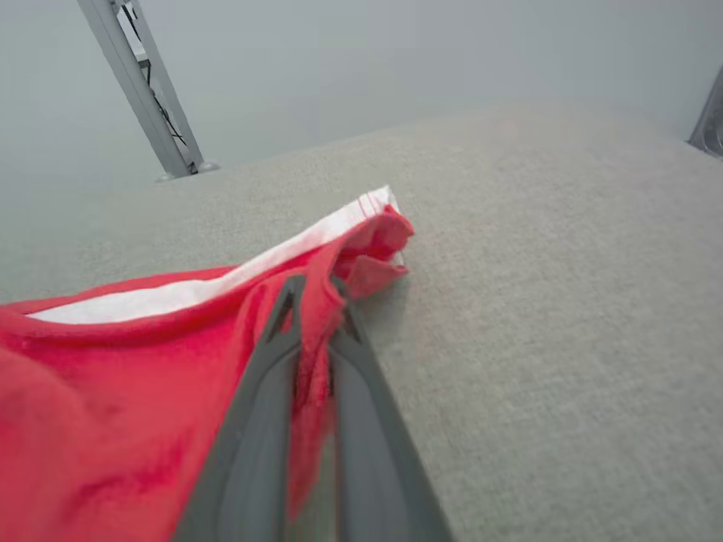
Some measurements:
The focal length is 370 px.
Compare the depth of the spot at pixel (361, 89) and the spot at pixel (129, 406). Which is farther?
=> the spot at pixel (361, 89)
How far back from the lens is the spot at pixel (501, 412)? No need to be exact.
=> 14 centimeters
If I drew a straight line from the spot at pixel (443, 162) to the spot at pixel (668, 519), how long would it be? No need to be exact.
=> 23 centimeters
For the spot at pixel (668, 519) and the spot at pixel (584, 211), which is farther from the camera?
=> the spot at pixel (584, 211)
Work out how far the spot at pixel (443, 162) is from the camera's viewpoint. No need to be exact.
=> 28 centimeters
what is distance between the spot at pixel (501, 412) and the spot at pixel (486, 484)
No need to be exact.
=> 3 centimeters
